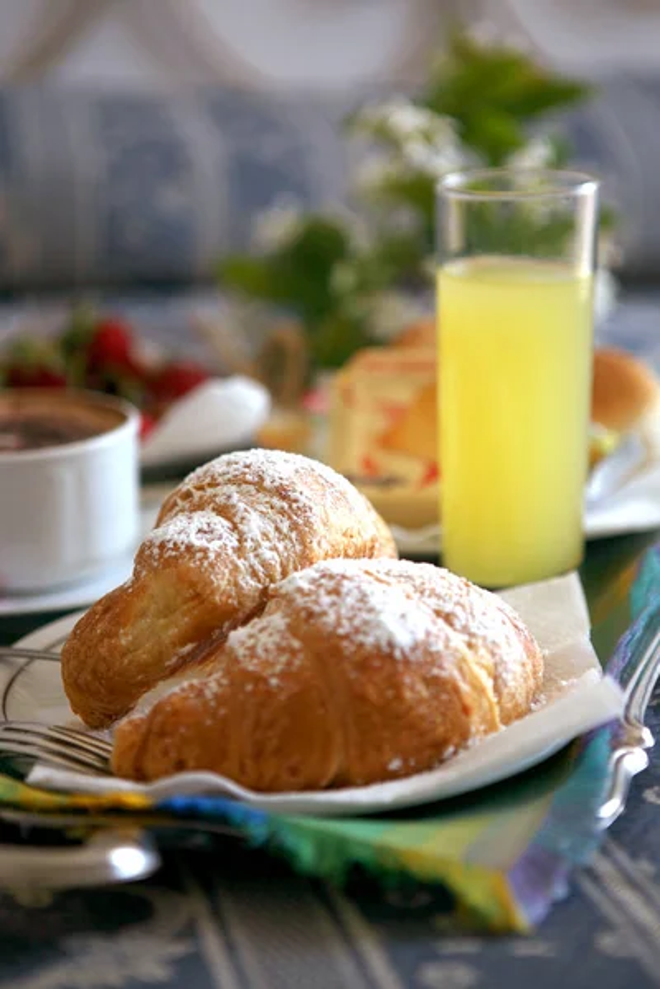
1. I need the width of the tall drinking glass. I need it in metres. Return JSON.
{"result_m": 0.053}
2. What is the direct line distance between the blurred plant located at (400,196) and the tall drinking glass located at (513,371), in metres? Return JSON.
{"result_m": 0.415}
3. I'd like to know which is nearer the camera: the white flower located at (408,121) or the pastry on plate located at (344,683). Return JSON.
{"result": "pastry on plate"}
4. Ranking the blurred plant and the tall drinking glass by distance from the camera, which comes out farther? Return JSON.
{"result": "blurred plant"}
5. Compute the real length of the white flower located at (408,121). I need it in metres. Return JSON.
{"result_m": 0.052}
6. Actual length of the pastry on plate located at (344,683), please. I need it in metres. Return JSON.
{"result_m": 0.113}
